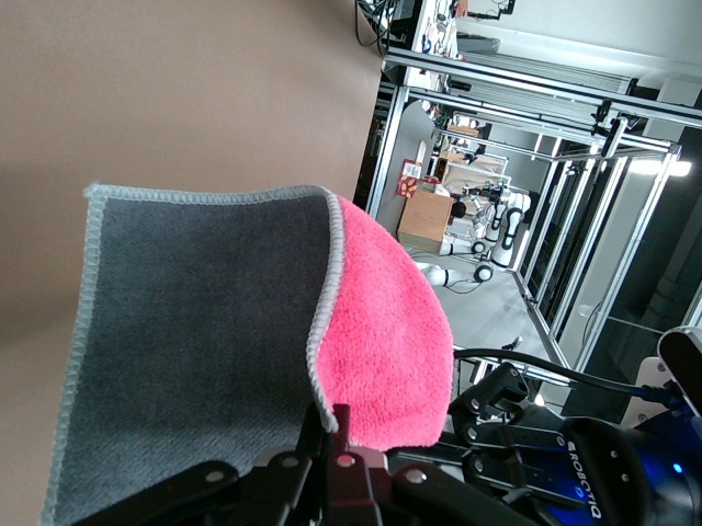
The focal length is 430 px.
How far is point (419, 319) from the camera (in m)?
0.186
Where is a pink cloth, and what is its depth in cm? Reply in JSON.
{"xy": [386, 353], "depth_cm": 17.3}
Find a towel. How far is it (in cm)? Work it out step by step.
Location: (235, 309)
Endpoints: (70, 355), (451, 357)
Apparent size = sqrt((451 - 70)**2 + (357 - 355)**2) = 381 px
Real size ~ 16.6 cm
Depth = focal length * real size / apparent size = 430 * 16.6 / 381 = 18.7 cm
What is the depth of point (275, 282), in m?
0.208
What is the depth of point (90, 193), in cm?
19.5
